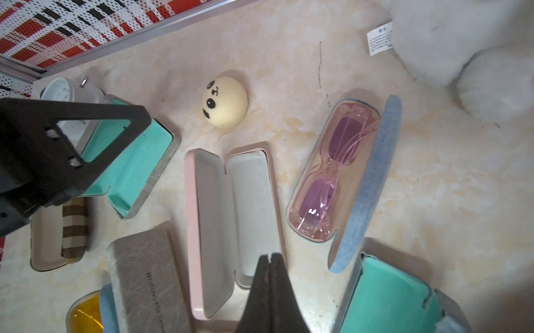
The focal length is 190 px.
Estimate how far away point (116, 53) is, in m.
0.43
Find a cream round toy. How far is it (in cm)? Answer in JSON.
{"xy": [225, 102], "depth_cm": 26.1}
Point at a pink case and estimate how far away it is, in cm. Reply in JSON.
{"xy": [242, 230], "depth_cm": 26.5}
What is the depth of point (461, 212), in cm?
19.2
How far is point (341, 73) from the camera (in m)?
0.26
